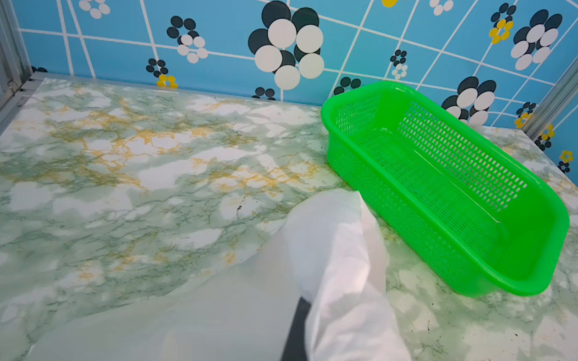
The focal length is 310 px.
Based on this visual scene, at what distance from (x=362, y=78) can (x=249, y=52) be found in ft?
0.835

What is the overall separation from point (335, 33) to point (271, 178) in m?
0.306

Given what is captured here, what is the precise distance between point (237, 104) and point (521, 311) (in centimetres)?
55.8

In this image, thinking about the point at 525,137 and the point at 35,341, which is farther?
the point at 525,137

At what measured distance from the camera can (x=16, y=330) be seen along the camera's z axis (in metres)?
0.325

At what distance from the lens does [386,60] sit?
63.5 centimetres

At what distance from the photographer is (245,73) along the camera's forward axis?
618 millimetres

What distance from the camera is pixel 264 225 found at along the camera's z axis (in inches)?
17.52

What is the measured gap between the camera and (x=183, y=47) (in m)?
0.566

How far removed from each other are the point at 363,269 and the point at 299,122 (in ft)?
1.737

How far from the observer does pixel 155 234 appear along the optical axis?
15.99 inches

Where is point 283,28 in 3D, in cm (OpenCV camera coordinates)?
(-0.8, -27.5, 56.2)

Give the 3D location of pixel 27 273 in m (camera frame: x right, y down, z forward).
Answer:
(-0.265, 0.084, 0.354)

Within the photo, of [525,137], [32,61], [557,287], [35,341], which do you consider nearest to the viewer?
[35,341]

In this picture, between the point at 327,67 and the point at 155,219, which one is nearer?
the point at 155,219

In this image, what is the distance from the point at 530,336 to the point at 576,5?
651mm

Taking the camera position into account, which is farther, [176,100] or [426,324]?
[176,100]

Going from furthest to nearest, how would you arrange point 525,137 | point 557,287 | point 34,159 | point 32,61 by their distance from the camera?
point 525,137 > point 32,61 > point 557,287 > point 34,159

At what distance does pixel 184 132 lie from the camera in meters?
0.524

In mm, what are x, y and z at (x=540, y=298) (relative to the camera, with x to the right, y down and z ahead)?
(379, 164, 461)

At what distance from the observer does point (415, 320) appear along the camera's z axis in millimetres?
405

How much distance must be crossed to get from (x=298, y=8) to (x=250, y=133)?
235mm

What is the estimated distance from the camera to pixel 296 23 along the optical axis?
557 mm
